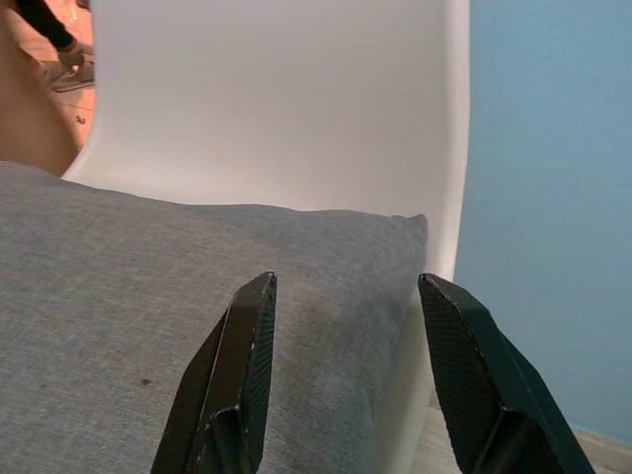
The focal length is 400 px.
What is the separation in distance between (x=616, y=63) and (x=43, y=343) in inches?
14.56

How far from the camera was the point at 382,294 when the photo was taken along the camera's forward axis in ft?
0.664

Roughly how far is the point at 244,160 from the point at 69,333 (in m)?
0.224

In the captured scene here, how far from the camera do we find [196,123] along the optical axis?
0.370 metres

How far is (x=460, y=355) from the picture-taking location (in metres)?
0.084

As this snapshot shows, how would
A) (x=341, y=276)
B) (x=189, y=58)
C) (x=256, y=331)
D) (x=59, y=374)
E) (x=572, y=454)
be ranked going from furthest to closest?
(x=189, y=58) → (x=341, y=276) → (x=59, y=374) → (x=256, y=331) → (x=572, y=454)

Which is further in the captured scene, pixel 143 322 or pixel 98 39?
pixel 98 39

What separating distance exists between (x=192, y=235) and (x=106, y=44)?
26.0 cm

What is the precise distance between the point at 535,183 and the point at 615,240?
9.6 cm

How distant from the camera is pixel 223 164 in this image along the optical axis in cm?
37.2

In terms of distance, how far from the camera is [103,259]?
20.4cm

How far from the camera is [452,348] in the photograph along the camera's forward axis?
0.289ft

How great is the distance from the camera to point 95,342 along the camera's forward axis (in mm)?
168

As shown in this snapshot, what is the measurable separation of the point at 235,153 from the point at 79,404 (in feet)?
0.838

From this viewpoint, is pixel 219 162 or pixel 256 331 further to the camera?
pixel 219 162

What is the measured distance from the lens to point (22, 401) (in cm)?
15.2

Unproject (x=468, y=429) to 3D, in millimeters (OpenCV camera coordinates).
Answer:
(30, 39, 79)

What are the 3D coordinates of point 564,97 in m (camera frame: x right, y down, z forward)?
(0.183, -0.099, 0.294)

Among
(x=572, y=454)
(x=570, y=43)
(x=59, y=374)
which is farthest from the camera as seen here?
(x=570, y=43)

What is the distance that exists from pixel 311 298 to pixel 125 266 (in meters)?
0.096

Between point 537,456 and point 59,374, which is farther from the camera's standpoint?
point 59,374

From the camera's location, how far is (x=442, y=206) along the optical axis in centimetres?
29.2

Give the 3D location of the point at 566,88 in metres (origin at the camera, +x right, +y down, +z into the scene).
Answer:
(0.181, -0.104, 0.289)
